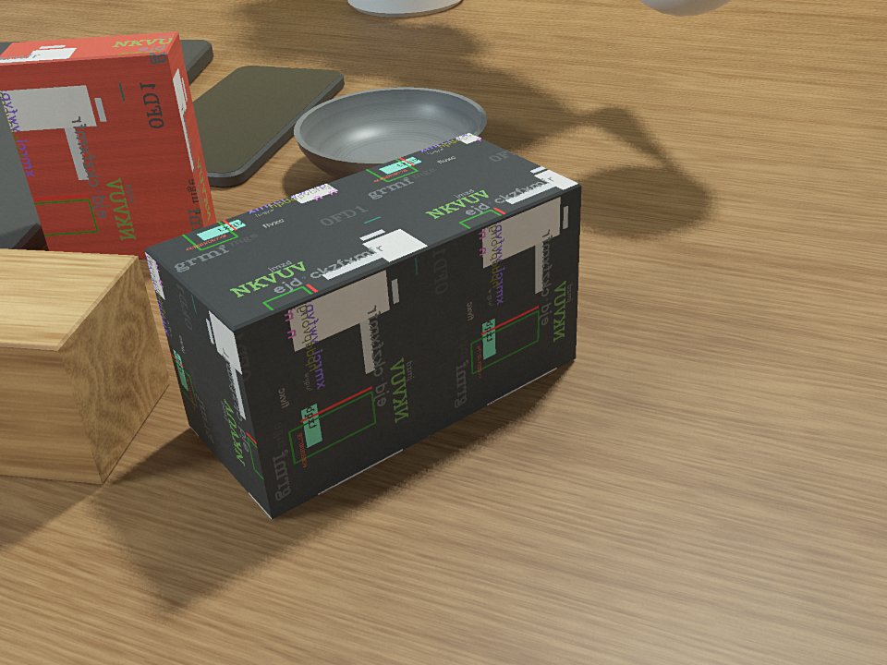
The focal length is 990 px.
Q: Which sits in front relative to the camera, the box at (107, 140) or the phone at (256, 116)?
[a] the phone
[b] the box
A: b
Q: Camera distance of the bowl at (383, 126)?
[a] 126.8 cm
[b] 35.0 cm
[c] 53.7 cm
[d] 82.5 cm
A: c
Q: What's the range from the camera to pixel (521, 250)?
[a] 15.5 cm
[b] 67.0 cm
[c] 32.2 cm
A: c
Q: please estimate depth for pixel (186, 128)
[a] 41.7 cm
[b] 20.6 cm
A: a
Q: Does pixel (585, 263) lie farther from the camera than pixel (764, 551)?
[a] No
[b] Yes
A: b
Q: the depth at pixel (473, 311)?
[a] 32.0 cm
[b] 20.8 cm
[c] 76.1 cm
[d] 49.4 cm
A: a
